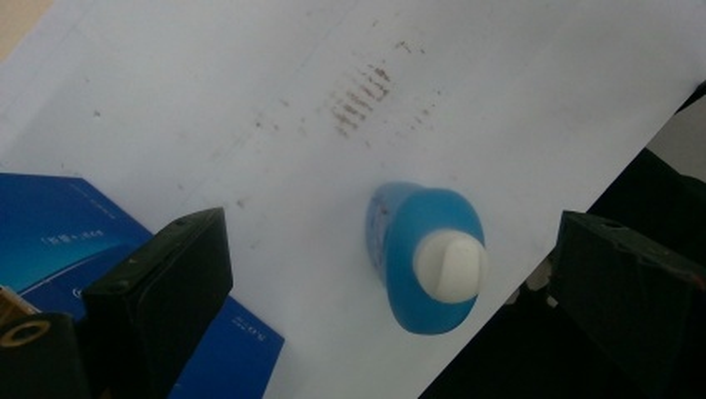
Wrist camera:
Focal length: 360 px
- Which is closer to the camera if you compare the spot at pixel 420,175 and the bottle near 428,253?
= bottle near 428,253
- What is the direct line distance between the spot at pixel 497,64 and the spot at pixel 465,173 (inches)? Just the number.
= 4.3
- How far is the spot at pixel 55,72 from me, looking through this camera (inches)? Just the number.
= 13.0
- Is distance camera to the spot at pixel 497,64 smaller than 22 in? Return a boolean.
= true
- Which one is closer up, the spot at pixel 465,173 or the spot at pixel 178,325?
= spot at pixel 178,325
- The spot at pixel 157,52: less than 9 in from camera? Return a boolean.
= false
- How much distance separates the camera from the spot at pixel 618,20 (inches)? Just the number.
= 13.6
